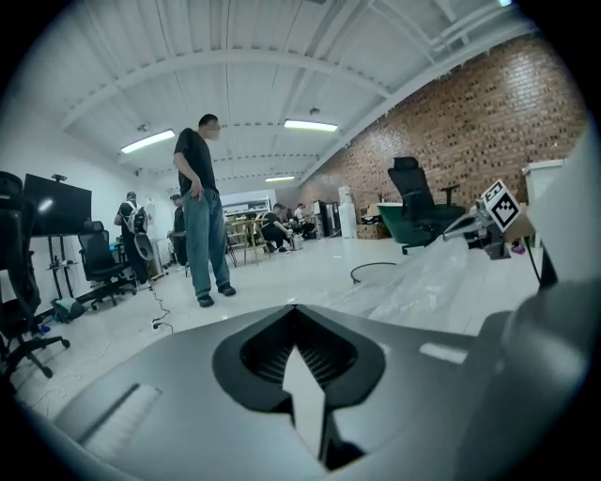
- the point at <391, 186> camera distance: 242 cm
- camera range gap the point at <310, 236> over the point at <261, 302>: 370 cm
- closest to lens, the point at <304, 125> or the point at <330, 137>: the point at <304, 125>
